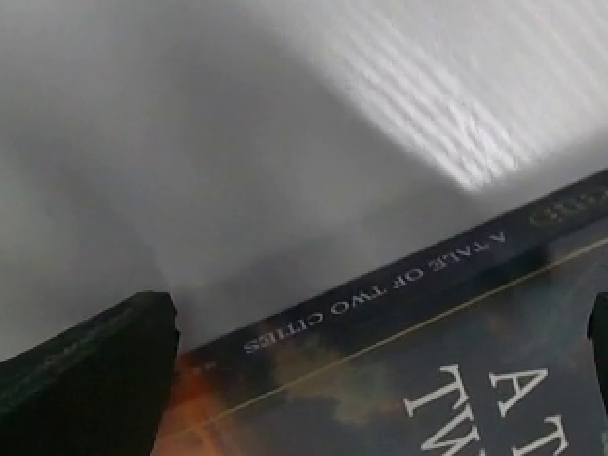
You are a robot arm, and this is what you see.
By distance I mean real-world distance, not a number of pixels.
**What's the spatial distance between the spot at pixel (x=398, y=277) and the spot at pixel (x=367, y=267)?**
1.0 cm

**Where along the depth axis is the spot at pixel (x=367, y=267), counting from the camera?**
16.1 cm

**What's the depth of the spot at pixel (x=575, y=135) in this frame?**
16.2 cm

**The spot at pixel (x=398, y=277) — depth?**
15.3 cm

**Distance between the spot at pixel (x=550, y=423) and the spot at pixel (x=39, y=267) please**
10.9 cm

